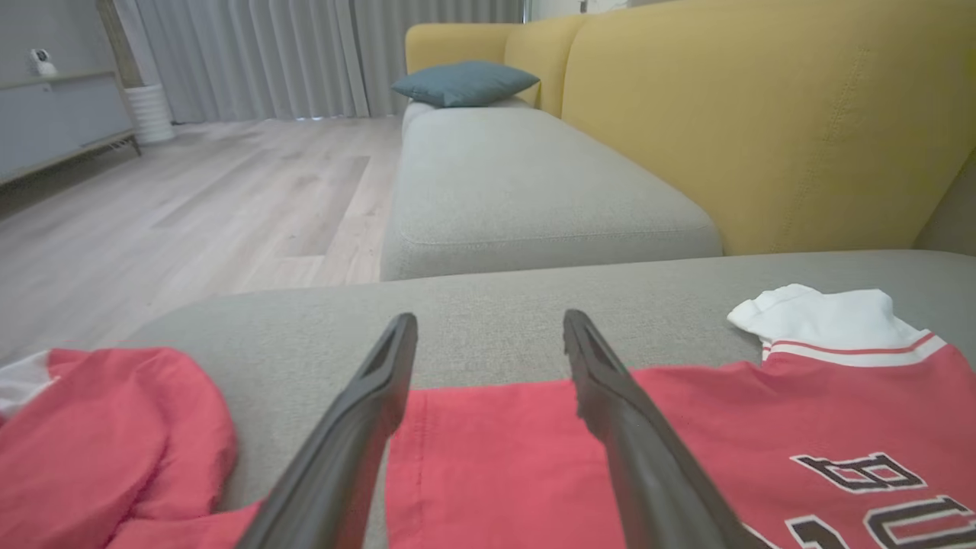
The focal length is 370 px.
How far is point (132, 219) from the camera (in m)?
1.429
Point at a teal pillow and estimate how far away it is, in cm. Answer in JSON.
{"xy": [473, 82], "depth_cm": 148.6}
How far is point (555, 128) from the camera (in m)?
1.135
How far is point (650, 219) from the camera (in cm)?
59.4
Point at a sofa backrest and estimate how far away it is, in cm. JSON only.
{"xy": [788, 105], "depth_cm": 52.1}
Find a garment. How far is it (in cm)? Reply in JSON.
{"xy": [828, 433], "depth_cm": 21.7}
